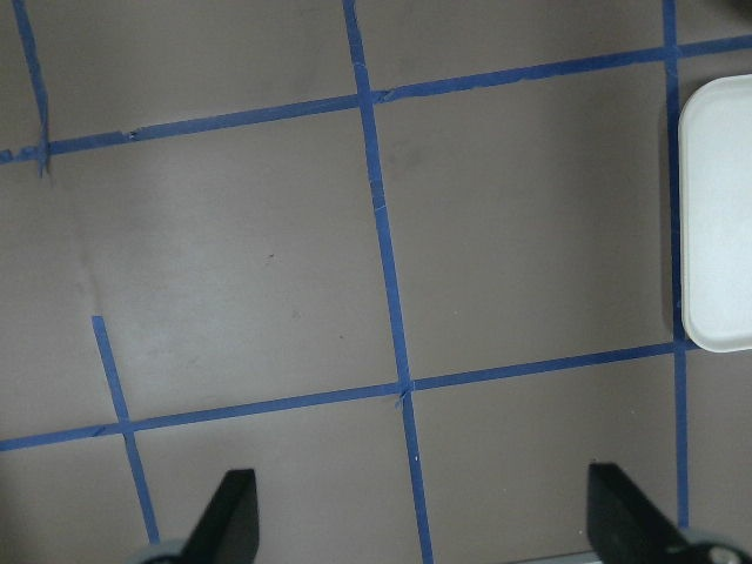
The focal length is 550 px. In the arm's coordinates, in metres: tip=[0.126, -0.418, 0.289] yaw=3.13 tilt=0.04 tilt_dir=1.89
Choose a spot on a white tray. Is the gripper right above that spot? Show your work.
White tray: at (717, 116)
Going straight down, the gripper lands at: (388, 297)
Error right in the picture ≈ 0.261 m
Error up in the picture ≈ 0.141 m
Picture right, in the arm's axes = (cos(yaw), sin(yaw)) = (cos(3.13), sin(3.13)) = (-1.000, 0.012)
Picture up, in the arm's axes = (-sin(yaw), cos(yaw)) = (-0.012, -1.000)
Move = error right × picture right + error up × picture up = 0.261 × (-1.000, 0.012) + 0.141 × (-0.012, -1.000) = (-0.263, -0.138) m
Target = tip + move = (0.126, -0.418) + (-0.263, -0.138) = (-0.137, -0.556) m
Length of the move = √((-0.263)² + (-0.138)²) = 0.297 m
Lined up (within 0.02 m)? 0.297 ≥ 0.02, so no
